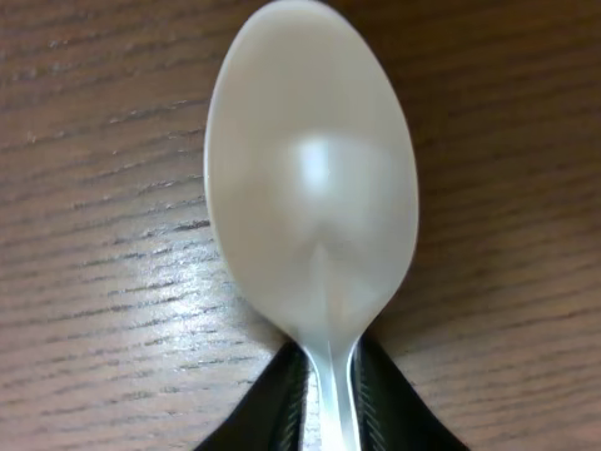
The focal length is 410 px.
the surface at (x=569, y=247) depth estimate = 8 cm
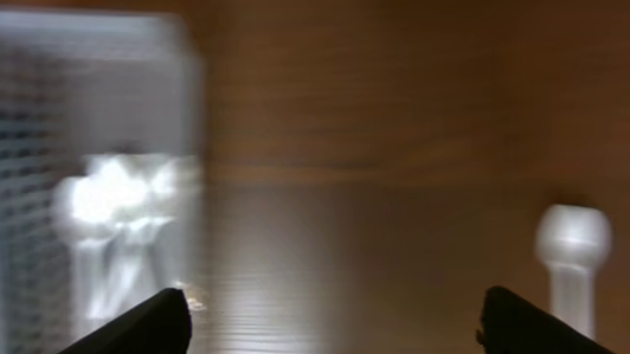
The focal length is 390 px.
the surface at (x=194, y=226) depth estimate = 34 cm
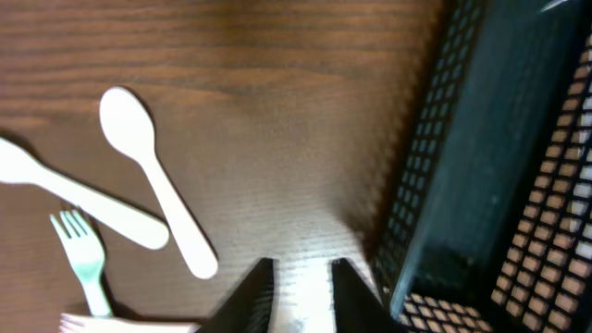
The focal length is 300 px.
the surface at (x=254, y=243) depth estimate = 25 cm
